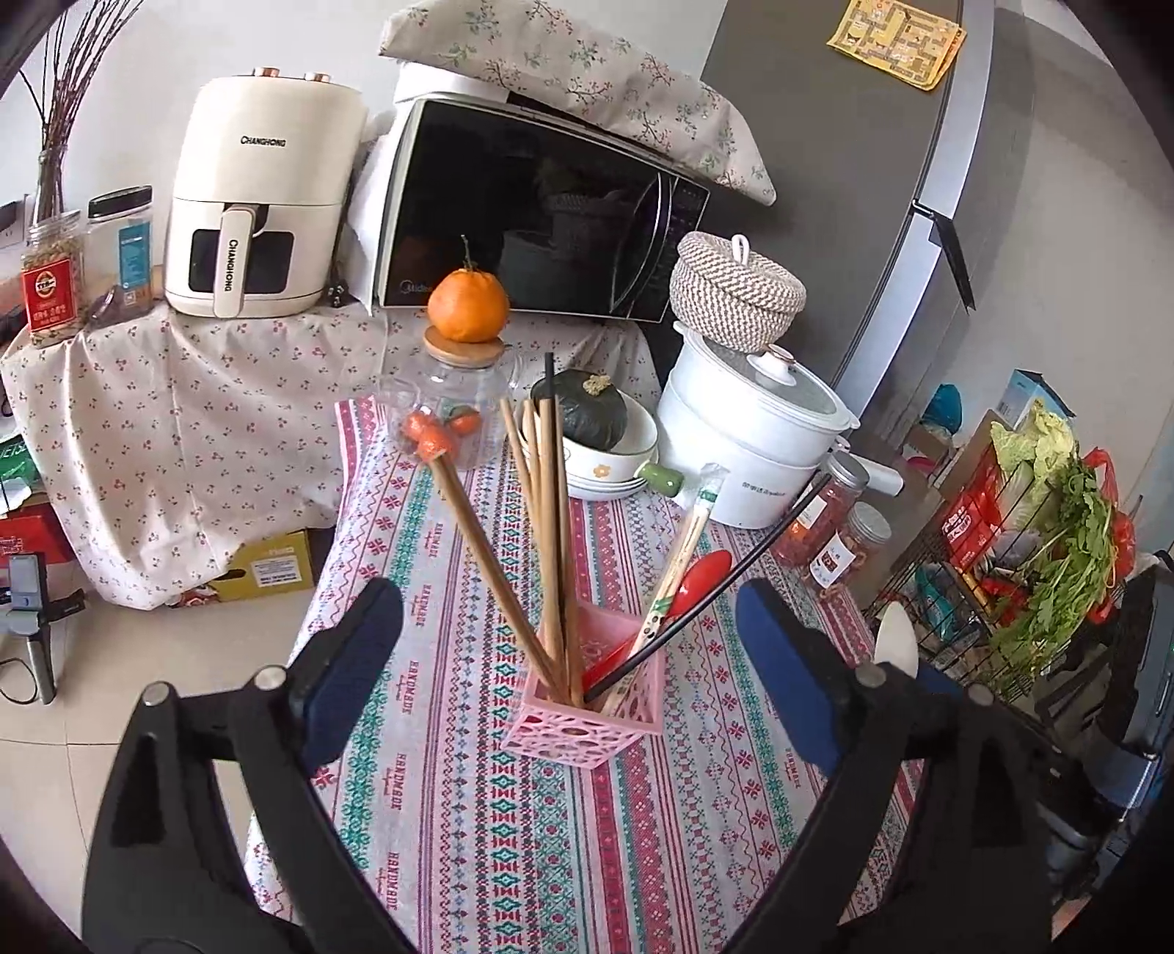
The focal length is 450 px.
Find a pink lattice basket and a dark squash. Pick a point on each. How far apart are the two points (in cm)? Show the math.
Pink lattice basket: pixel (588, 716), depth ~ 19.8 cm
Dark squash: pixel (588, 419), depth ~ 44.7 cm
Gap across the image ~ 16.8 cm
Depth gap = 44.7 - 19.8 = 24.9 cm
Total distance = sqrt(gap across the image**2 + depth gap**2) = sqrt(16.8**2 + 24.9**2) = 30.0 cm
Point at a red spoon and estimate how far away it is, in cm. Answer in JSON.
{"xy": [698, 580], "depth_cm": 24.6}
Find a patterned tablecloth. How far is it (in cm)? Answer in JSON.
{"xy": [470, 808], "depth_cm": 21.6}
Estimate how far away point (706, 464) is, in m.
0.482
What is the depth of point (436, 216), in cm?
41.8
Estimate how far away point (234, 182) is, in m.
0.304
